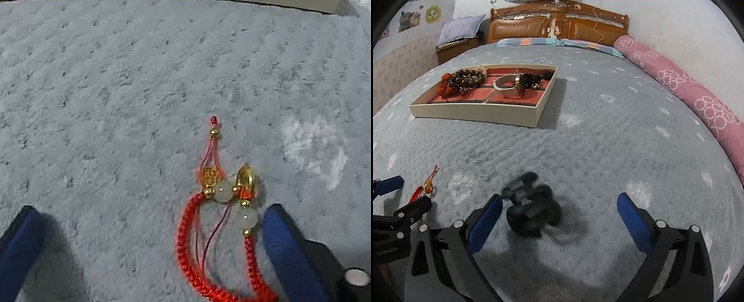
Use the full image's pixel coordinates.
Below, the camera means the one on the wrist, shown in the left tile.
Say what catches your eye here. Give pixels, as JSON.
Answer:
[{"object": "red cord bracelet", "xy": [223, 255]}]

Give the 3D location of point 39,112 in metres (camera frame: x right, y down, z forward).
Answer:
(-0.064, -0.016, 0.136)

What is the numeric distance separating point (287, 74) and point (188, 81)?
56mm

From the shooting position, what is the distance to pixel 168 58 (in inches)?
6.41

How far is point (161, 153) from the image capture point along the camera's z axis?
0.443ft

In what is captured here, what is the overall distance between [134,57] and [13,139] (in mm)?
71

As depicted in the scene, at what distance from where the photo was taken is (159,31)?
17.3 cm

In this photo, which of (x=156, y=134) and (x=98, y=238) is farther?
(x=156, y=134)

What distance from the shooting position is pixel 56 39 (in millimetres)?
161

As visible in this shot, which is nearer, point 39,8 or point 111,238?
point 111,238

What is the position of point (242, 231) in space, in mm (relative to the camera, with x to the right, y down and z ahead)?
(22, 31, 122)

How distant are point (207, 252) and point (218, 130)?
5.3 centimetres

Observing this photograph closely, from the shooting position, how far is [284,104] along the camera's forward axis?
0.16 m

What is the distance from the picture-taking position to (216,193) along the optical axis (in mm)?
126

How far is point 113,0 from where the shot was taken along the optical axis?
18.4cm

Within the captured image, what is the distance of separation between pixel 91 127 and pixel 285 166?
8.5 centimetres

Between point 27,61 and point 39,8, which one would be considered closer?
point 27,61

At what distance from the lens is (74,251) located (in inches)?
4.30
